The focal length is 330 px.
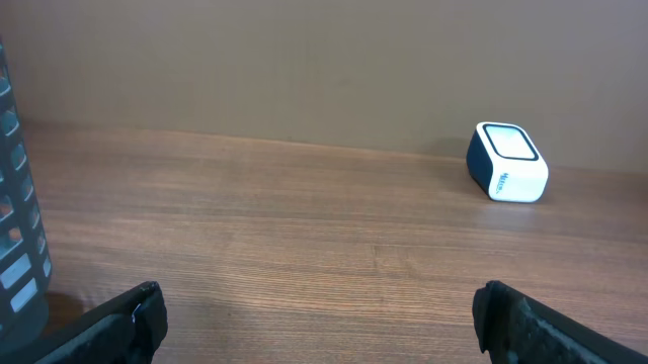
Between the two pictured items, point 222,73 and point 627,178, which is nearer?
point 222,73

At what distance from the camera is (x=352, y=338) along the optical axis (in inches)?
10.93

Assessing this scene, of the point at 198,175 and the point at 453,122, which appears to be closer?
the point at 198,175

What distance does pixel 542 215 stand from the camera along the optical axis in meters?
0.48

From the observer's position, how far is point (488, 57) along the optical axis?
544 mm

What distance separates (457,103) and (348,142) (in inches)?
8.09

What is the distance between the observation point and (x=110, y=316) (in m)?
0.07

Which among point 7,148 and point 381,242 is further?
point 381,242

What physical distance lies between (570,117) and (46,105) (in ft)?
3.14

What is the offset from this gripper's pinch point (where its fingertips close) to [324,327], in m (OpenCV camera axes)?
(0.000, 0.092, 0.189)

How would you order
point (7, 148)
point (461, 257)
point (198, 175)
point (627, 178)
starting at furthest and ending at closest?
point (627, 178) > point (198, 175) > point (461, 257) > point (7, 148)

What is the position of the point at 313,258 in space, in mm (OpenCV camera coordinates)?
(-13, 82, 357)

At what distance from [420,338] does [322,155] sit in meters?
0.36

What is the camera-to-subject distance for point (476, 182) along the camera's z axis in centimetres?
55.2

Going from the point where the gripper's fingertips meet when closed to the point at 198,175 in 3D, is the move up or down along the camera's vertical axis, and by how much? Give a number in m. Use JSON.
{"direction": "up", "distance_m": 0.045}

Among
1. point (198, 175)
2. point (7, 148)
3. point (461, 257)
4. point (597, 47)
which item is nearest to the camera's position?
point (7, 148)

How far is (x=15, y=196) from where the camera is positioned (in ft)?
0.64

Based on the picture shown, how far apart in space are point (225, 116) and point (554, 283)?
550mm

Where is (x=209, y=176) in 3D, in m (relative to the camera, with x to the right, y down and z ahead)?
(-0.172, -0.010, 0.484)

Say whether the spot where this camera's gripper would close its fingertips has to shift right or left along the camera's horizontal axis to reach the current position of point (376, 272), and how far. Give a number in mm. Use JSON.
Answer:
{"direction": "right", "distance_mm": 55}

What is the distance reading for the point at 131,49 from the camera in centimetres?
54.0

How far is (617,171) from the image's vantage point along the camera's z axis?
0.65 meters

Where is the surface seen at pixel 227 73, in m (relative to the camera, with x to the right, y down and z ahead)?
(-0.168, -0.188, 0.561)

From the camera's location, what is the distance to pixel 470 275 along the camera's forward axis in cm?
35.8

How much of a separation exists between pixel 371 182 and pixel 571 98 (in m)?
0.40

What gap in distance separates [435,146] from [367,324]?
0.43 meters

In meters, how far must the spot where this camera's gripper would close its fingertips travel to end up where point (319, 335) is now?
0.20
